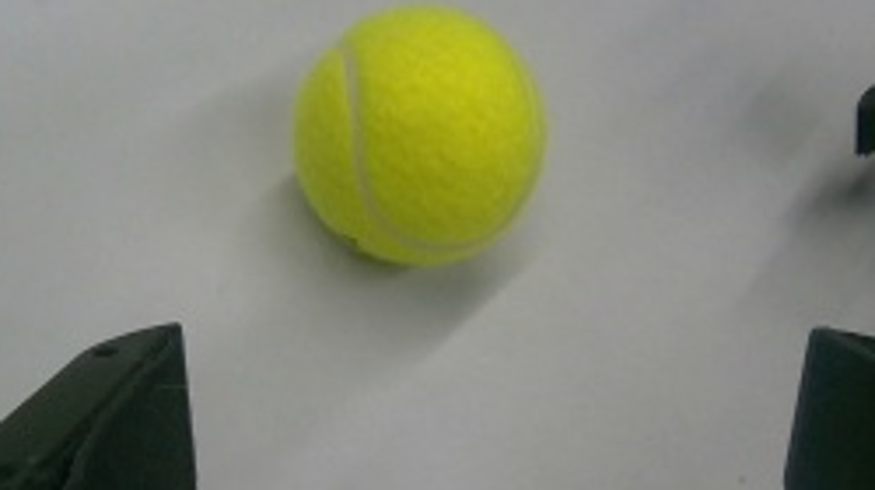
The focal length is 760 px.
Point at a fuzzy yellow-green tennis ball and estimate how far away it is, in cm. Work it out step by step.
Location: (421, 124)
Opposite edges: (420, 8), (420, 264)
Apparent size = 264 - 8 = 256 px
Actual size: about 6.2 cm
Depth = focal length * actual size / apparent size = 760 * 6.2 / 256 = 18.4 cm
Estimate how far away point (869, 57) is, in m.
0.363
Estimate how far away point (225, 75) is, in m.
0.238
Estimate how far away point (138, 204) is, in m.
0.208
